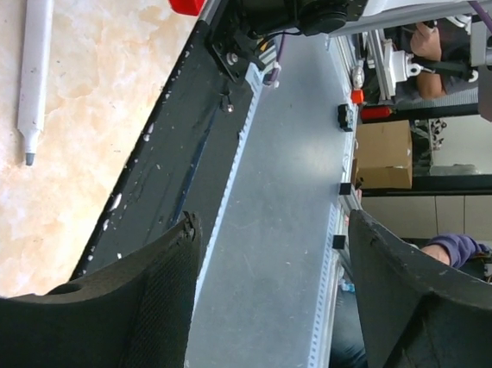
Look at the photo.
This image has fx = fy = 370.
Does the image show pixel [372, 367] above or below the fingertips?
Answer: Pixel [372, 367] appears below the fingertips in the image.
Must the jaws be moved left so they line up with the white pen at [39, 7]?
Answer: yep
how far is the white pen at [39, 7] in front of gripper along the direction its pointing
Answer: Looks like 12.7 cm.
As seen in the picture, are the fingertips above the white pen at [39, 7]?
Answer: Nope.
